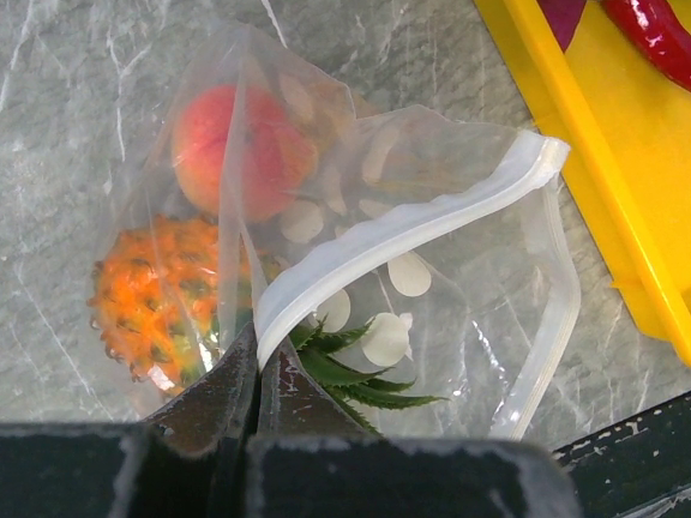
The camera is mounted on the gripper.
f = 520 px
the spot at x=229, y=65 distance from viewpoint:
0.343 m
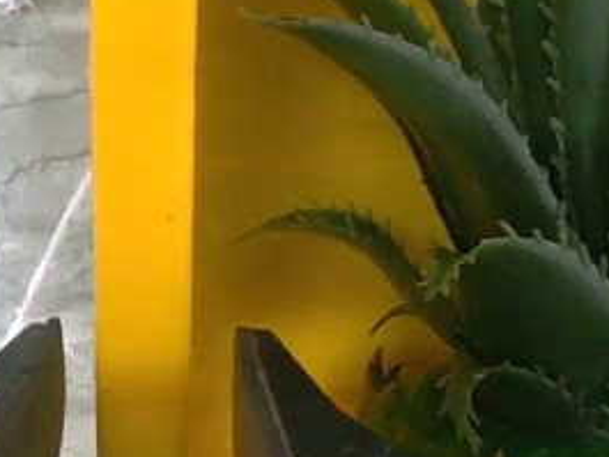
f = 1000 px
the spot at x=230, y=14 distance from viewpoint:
0.163 m
